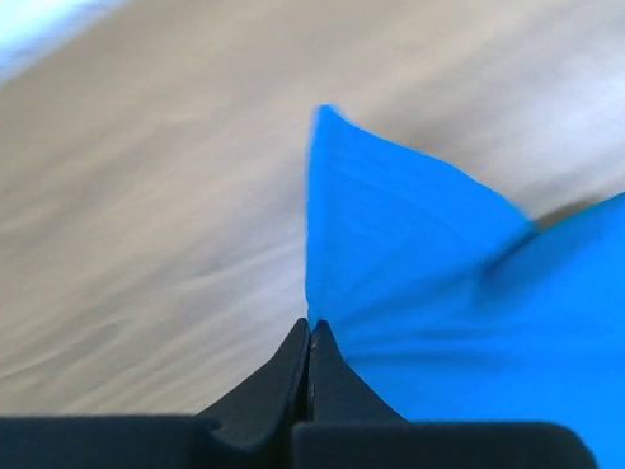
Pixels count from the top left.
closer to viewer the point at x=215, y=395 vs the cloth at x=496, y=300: the cloth at x=496, y=300
